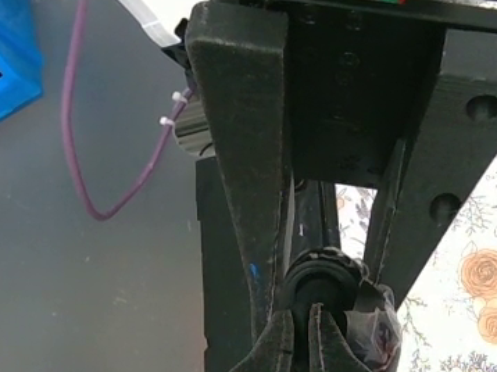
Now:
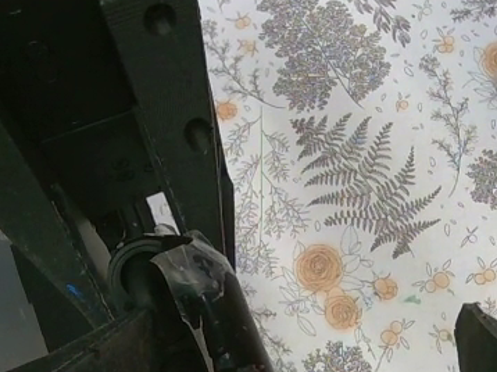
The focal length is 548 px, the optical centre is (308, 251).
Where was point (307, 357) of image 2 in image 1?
[446, 358]
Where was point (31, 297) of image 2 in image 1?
[201, 215]
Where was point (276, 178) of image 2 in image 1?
hidden
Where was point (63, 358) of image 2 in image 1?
on the gripper
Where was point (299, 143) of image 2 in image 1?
out of view
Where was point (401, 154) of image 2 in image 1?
out of view
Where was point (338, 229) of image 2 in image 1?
out of view
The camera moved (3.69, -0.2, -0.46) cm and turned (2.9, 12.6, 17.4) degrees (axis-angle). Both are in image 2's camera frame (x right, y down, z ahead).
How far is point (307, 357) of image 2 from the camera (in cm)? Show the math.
Match in image 1: (446, 358)
Lens distortion: small
Corrected for the turn = (446, 358) rotated by (-2.9, -12.6, -17.4) degrees = (354, 355)
Disparity in x = 354 − 307 = 47 px
Pixels from centre = 354 − 308 = 46 px
Depth = (focal length × move right − pixels from centre × move ahead) / disparity = (548 × 3.69 − 46 × (-0.46)) / 47 = (2022.12 − (-21.16)) / 47 = 2043.28 / 47 = 43.5 cm
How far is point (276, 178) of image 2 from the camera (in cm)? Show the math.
Match in image 1: hidden, so can't triangulate
Depth by eye ≈ 47.6 cm
